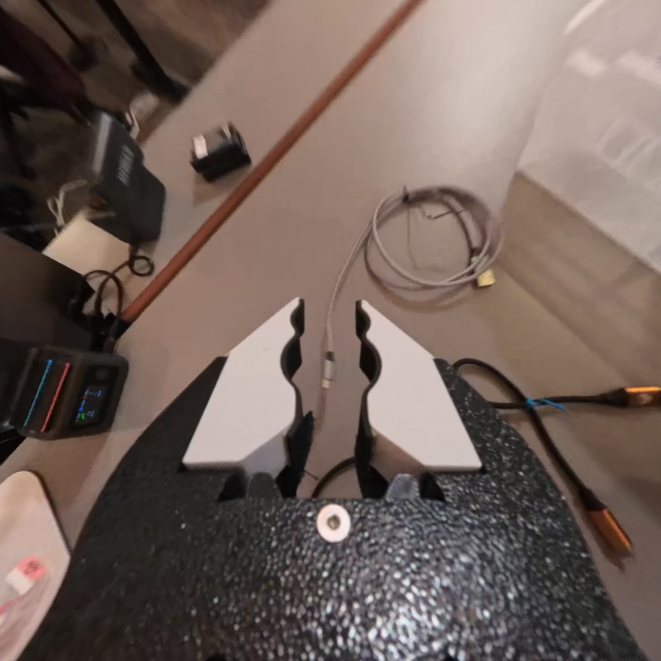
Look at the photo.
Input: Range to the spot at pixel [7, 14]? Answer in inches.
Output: around 41.6 in
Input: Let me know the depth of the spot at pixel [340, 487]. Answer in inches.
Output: around 8.6 in
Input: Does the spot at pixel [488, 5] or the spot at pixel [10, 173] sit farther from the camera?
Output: the spot at pixel [10, 173]
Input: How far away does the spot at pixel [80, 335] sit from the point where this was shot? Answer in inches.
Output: around 11.7 in
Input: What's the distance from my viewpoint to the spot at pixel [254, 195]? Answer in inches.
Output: around 11.9 in
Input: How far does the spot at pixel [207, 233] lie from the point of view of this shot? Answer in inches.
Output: around 12.0 in
